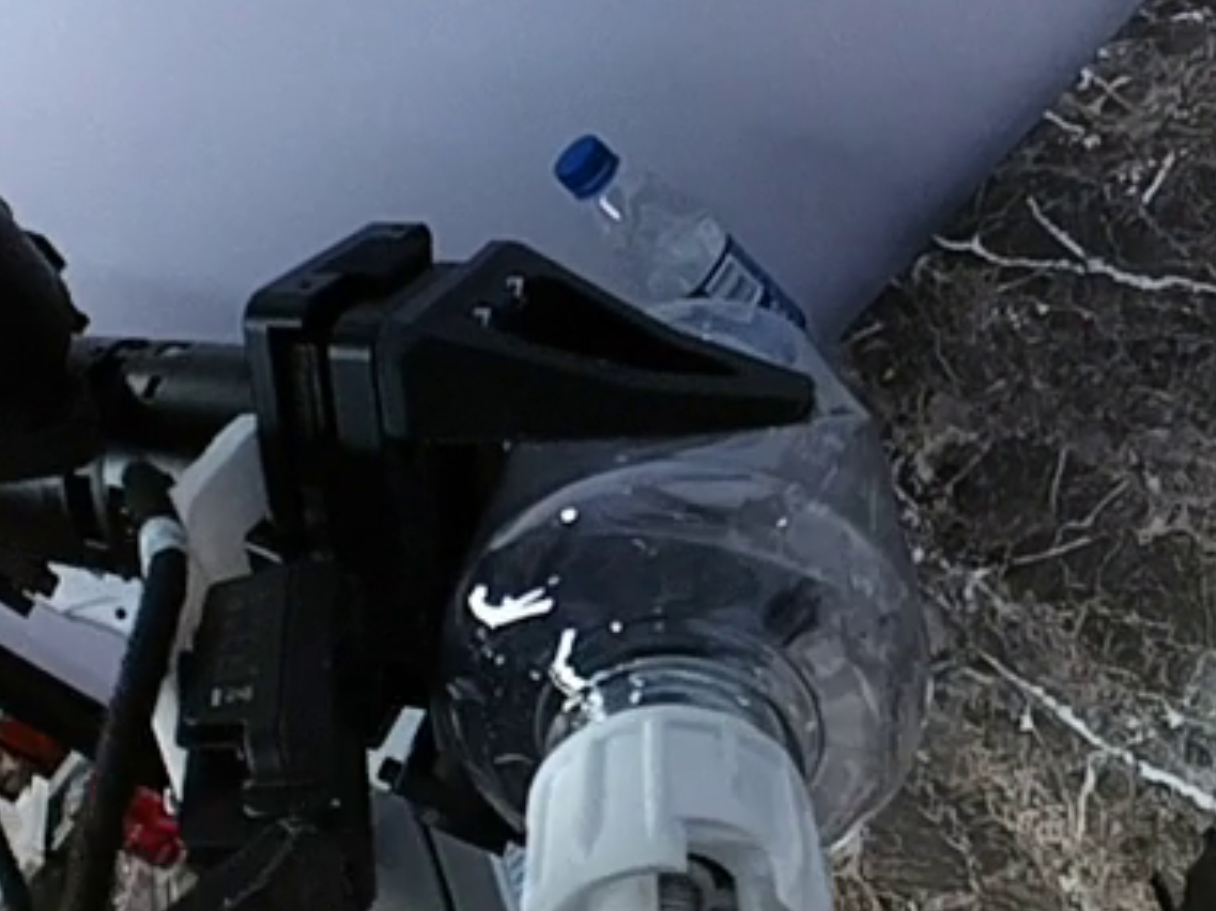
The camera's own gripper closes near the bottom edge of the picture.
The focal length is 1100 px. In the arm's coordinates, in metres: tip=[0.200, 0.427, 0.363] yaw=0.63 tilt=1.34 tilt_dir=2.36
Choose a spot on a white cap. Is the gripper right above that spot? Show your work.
White cap: pixel (678, 896)
Where the gripper would land: (783, 905)
Offset right in the picture ≈ -0.008 m
Offset up in the picture ≈ 0.001 m
Picture right, in the arm's axes = (cos(yaw), sin(yaw)) = (cos(0.63), sin(0.63)) = (0.808, 0.589)
Picture up, in the arm's axes = (-sin(yaw), cos(yaw)) = (-0.589, 0.808)
Move = offset right × picture right + offset up × picture up = -0.008 × (0.808, 0.589) + 0.001 × (-0.589, 0.808) = (-0.007, -0.004) m
New position = tip + move = (0.200, 0.427) + (-0.007, -0.004) = (0.193, 0.423) m
Length of the move = √((-0.007)² + (-0.004)²) = 0.008 m
Lined up (within 0.02 m)? 0.008 < 0.02, so yes
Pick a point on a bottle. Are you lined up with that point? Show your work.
Bottle: pixel (685, 623)
Where the gripper would land: (783, 905)
Offset right in the picture ≈ -0.017 m
Offset up in the picture ≈ 0.042 m
Picture right, in the arm's axes = (cos(yaw), sin(yaw)) = (cos(0.63), sin(0.63)) = (0.808, 0.589)
Picture up, in the arm's axes = (-sin(yaw), cos(yaw)) = (-0.589, 0.808)
Move = offset right × picture right + offset up × picture up = -0.017 × (0.808, 0.589) + 0.042 × (-0.589, 0.808) = (-0.038, 0.024) m
New position = tip + move = (0.200, 0.427) + (-0.038, 0.024) = (0.162, 0.451) m
Length of the move = √((-0.038)² + 0.024²) = 0.045 m
Lined up (within 0.02 m)? 0.045 ≥ 0.02, so no
